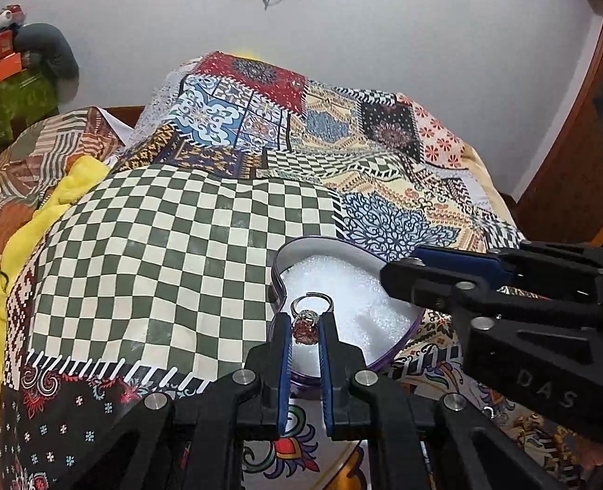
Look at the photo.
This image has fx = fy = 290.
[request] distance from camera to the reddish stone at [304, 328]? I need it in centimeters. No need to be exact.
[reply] 14 centimeters
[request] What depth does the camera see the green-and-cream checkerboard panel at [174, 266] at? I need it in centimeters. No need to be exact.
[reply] 18 centimeters
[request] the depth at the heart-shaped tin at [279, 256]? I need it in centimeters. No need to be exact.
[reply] 18 centimeters
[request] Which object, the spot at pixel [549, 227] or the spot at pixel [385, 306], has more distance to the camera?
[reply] the spot at pixel [549, 227]
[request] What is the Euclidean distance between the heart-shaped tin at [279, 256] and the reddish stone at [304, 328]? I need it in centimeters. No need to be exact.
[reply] 6 centimeters
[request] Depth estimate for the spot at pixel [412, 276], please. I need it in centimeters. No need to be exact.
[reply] 12 centimeters
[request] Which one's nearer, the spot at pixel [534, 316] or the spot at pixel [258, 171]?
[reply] the spot at pixel [534, 316]
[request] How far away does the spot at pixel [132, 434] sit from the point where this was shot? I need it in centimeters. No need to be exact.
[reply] 5 centimeters
